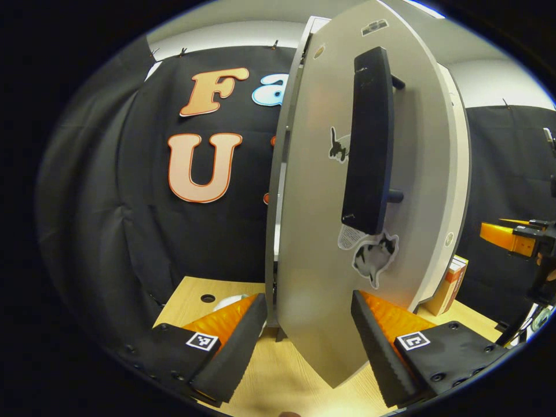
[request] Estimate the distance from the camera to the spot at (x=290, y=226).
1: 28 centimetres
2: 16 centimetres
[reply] 1: 28 centimetres
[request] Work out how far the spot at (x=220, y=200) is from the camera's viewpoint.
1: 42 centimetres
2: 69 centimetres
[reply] 2: 69 centimetres
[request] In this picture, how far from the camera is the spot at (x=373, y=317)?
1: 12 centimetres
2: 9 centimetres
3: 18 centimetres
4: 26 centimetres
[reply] 2: 9 centimetres
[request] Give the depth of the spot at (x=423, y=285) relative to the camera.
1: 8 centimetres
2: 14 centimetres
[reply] 1: 8 centimetres
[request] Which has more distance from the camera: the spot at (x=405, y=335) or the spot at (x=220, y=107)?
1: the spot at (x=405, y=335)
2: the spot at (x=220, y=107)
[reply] 2: the spot at (x=220, y=107)
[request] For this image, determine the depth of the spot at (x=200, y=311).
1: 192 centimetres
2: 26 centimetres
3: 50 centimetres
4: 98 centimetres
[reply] 3: 50 centimetres
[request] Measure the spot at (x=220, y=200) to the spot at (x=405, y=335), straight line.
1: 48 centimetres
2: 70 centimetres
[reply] 2: 70 centimetres
